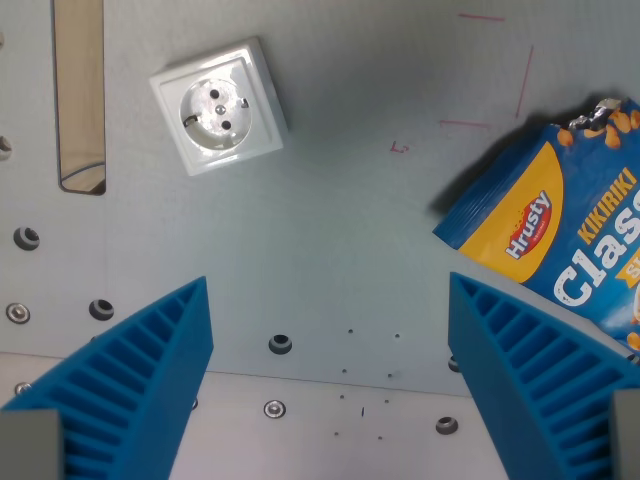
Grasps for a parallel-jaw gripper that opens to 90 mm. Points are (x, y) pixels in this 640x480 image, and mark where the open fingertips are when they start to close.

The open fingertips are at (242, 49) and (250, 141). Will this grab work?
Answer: No

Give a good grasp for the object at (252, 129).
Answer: [[160, 126], [289, 81]]

